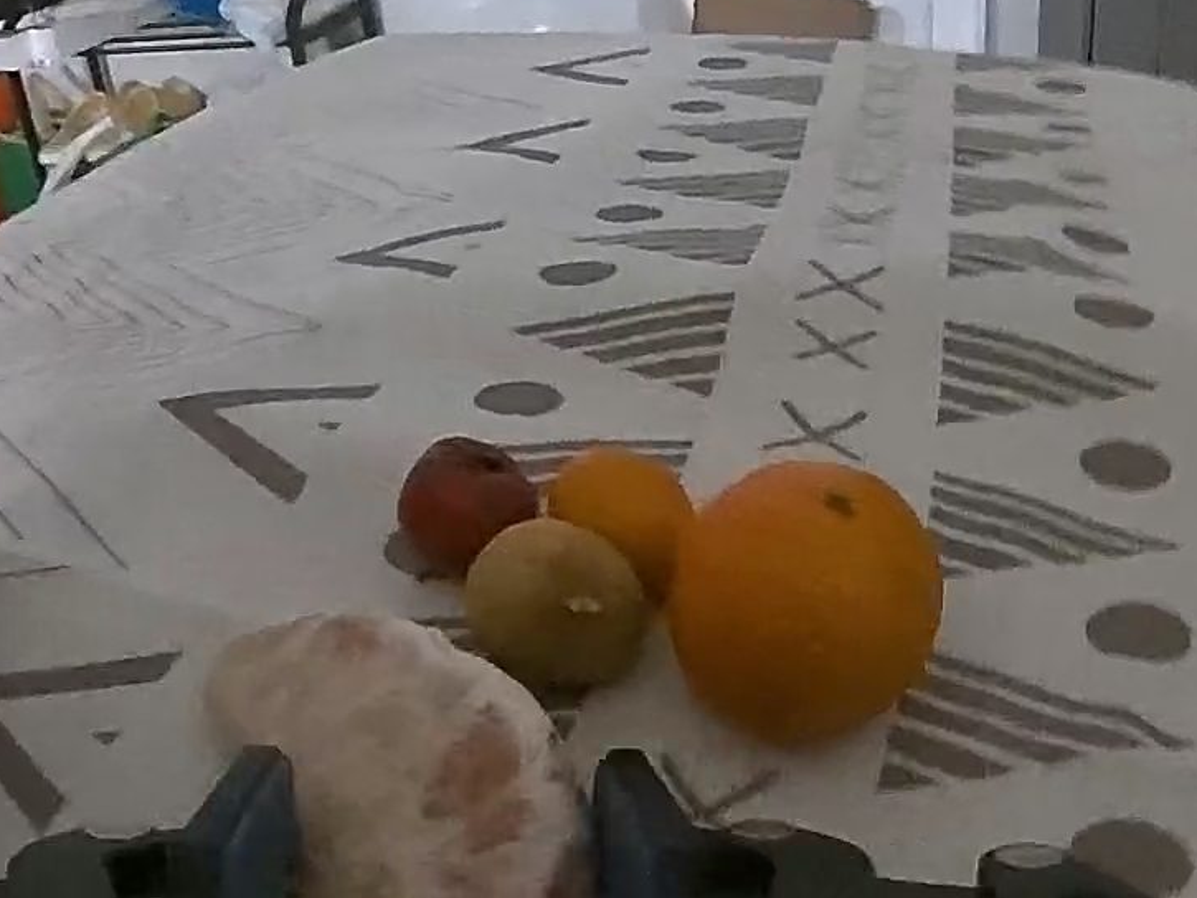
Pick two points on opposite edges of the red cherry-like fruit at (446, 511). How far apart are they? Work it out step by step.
Actual size ≈ 2.3 cm
Edges: (410, 544), (510, 457)
Apparent size = √((510 - 410)² + (544 - 457)²) = 133 px
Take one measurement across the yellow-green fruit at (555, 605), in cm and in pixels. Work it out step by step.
Actual size ≈ 2.9 cm
Edges: (480, 556), (636, 659)
Apparent size = √((636 - 480)² + (659 - 556)²) = 187 px
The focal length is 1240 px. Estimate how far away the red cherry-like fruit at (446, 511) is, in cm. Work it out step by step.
Depth = focal length · actual size / apparent size = 1240 · 2.3 / 133 = 21.4 cm
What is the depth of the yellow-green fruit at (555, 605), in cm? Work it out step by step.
Depth = focal length · actual size / apparent size = 1240 · 2.9 / 187 = 19.2 cm
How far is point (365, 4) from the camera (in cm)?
183.5
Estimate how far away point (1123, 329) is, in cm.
24.5
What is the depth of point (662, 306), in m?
0.276
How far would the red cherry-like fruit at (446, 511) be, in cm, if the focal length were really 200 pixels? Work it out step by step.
Depth = focal length · actual size / apparent size = 200 · 2.3 / 133 = 3.5 cm
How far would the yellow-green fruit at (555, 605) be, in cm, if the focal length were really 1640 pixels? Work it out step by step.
Depth = focal length · actual size / apparent size = 1640 · 2.9 / 187 = 25.4 cm
